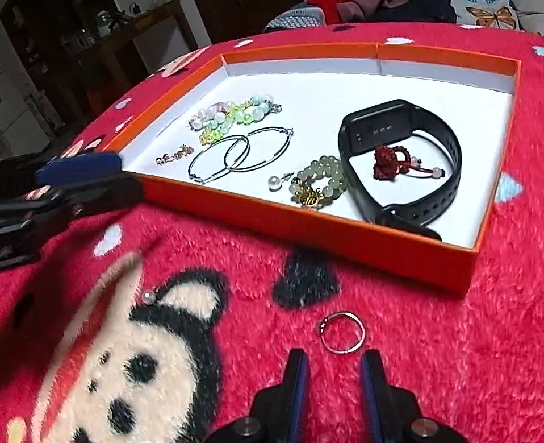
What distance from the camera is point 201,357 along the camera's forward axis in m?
0.143

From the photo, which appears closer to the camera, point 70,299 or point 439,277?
point 439,277

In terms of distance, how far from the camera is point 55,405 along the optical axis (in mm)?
153

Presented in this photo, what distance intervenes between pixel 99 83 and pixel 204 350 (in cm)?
295.0

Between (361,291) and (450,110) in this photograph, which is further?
(450,110)

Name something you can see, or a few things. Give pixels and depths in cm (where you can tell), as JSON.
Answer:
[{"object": "pearl earring", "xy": [147, 295], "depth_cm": 17.6}, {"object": "orange tray", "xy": [312, 228], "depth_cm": 14.6}, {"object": "thin silver ring", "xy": [343, 334]}, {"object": "black watch band", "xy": [402, 157]}, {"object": "green bead bracelet", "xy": [320, 180]}]

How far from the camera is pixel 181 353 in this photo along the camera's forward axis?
0.487ft

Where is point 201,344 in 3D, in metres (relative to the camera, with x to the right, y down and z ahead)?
(-0.033, 0.054, 0.148)

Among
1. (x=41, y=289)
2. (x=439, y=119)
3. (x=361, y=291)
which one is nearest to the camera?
(x=361, y=291)

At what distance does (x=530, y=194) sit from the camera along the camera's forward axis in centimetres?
14.6

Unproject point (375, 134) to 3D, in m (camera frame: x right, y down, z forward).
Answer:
(0.058, -0.052, 0.191)

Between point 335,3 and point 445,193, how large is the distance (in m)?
1.365

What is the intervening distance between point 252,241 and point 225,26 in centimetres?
258.8

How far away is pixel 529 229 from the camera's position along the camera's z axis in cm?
13.3

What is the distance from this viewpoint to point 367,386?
95mm

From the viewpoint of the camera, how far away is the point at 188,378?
5.44 inches

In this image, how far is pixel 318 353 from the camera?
128mm

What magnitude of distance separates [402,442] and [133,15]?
2.822 metres
